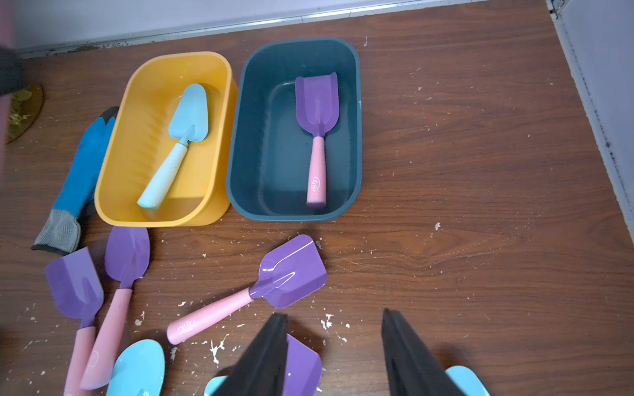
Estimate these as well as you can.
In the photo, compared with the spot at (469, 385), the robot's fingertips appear higher.
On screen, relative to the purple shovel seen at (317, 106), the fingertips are lower.
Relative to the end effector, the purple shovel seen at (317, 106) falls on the left.
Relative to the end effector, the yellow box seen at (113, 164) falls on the left.
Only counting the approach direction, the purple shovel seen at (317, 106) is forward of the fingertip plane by 30.8 centimetres.
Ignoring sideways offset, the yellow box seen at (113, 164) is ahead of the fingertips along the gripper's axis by 23.0 centimetres.
